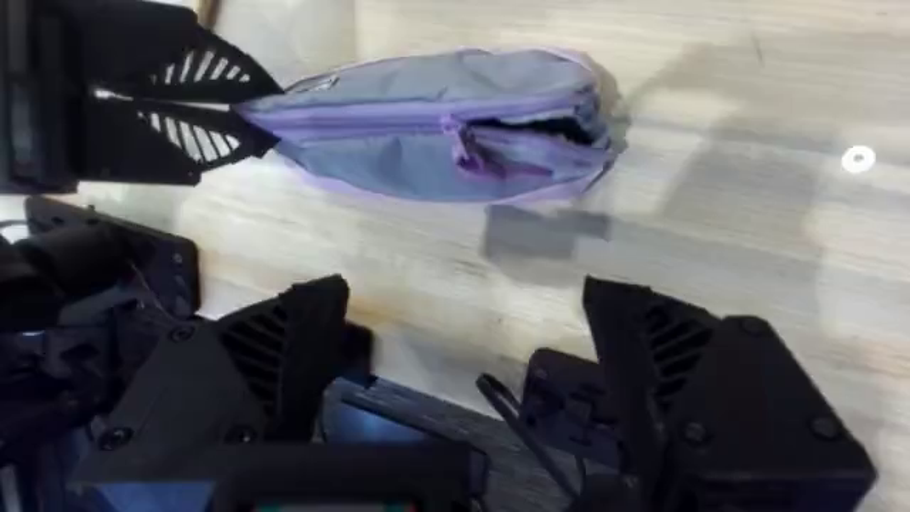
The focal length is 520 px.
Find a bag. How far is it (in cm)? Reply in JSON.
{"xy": [469, 125], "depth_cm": 23.2}
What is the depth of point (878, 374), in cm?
29.1
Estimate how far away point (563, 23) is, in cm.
29.3
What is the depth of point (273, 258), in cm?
41.5
